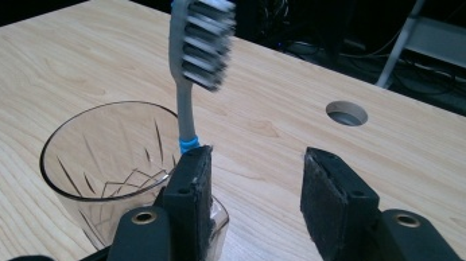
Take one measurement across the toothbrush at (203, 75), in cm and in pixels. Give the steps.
True size ≈ 1.7 cm
Opposite edges: (171, 74), (222, 77)
Size in the image = √((222 − 171)² + (77 − 74)²) = 51 px
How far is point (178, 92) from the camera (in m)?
0.102
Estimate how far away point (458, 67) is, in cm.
169.9
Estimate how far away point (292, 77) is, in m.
0.406
